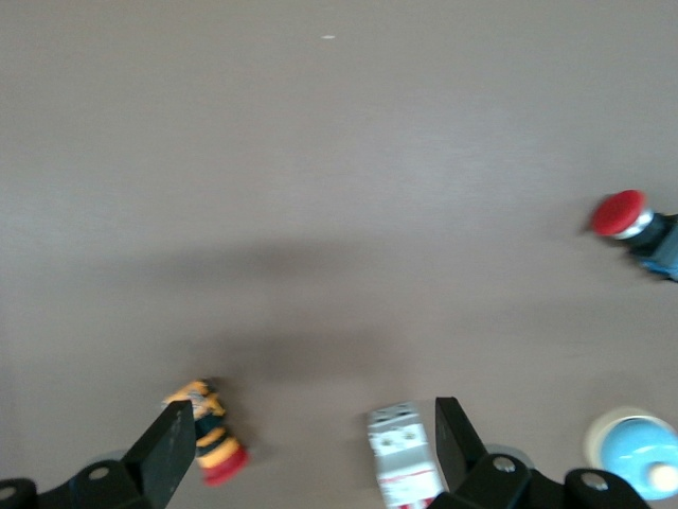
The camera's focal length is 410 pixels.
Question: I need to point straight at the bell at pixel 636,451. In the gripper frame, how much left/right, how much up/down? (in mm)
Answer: Shift 230 mm right and 100 mm down.

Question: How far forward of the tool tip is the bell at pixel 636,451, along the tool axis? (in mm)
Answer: The bell at pixel 636,451: 124 mm.

